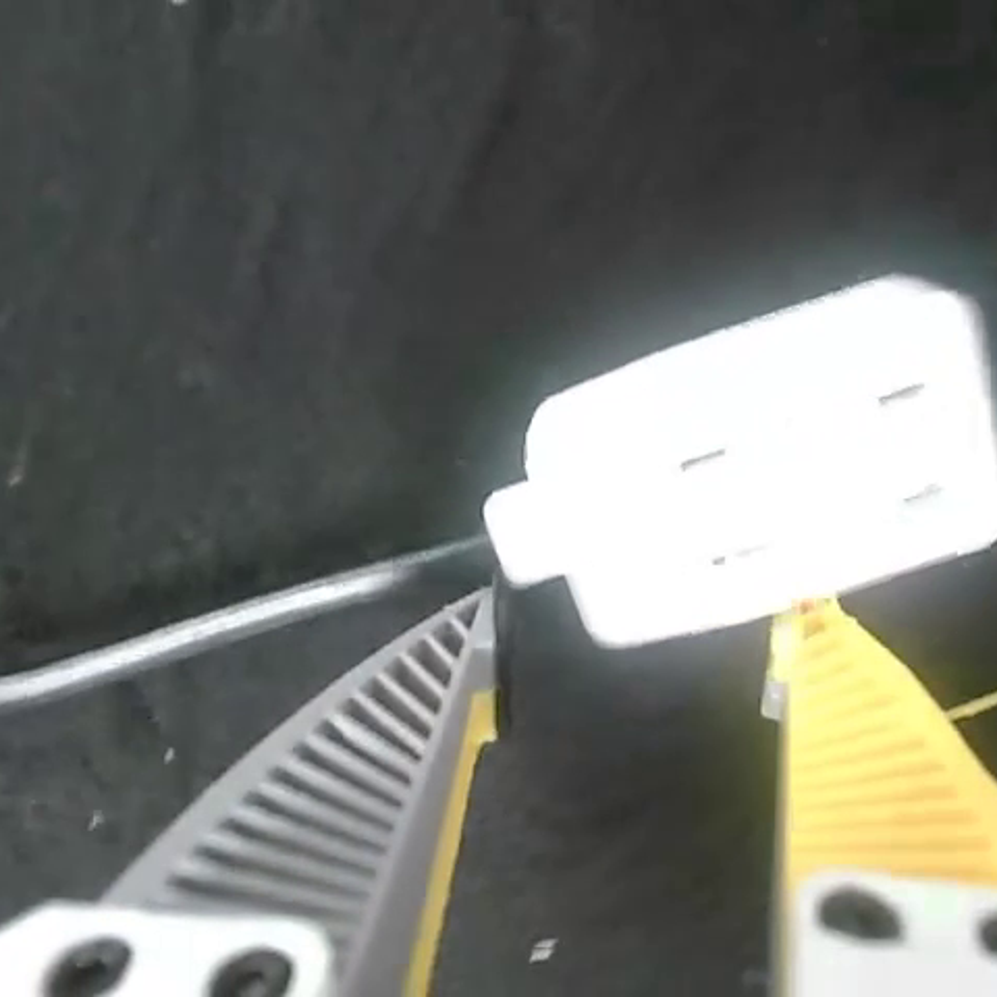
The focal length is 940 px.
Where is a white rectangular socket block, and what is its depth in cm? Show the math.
Location: (771, 468)
Endpoints: (498, 553), (992, 394)
Apparent size = √((992 - 498)² + (553 - 394)²) = 519 px
Actual size ≈ 5.8 cm
Distance = focal length × actual size / apparent size = 940 × 5.8 / 519 = 10.5 cm
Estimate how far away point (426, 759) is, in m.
0.096
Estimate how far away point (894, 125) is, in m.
0.116
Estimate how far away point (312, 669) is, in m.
0.131
